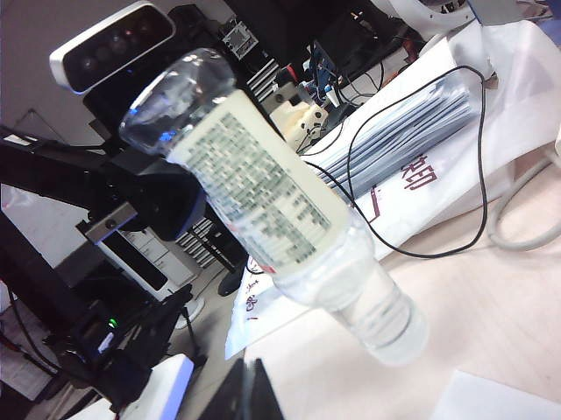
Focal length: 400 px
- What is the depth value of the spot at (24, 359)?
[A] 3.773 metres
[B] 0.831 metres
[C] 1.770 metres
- A
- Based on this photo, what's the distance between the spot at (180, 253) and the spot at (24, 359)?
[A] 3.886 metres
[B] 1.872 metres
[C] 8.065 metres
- B
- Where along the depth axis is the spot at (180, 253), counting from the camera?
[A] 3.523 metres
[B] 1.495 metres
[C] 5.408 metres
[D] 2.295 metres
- A
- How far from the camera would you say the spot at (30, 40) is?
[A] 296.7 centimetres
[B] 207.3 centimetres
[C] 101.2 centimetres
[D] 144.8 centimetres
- A
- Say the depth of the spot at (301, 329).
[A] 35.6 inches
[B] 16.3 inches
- B
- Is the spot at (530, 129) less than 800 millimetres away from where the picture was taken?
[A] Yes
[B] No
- A
